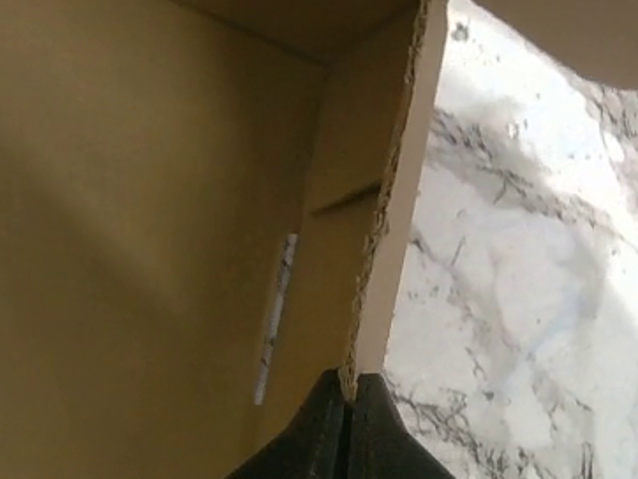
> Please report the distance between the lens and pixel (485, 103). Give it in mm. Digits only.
264
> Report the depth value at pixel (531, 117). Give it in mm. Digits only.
268
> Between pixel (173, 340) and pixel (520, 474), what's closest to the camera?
pixel (173, 340)
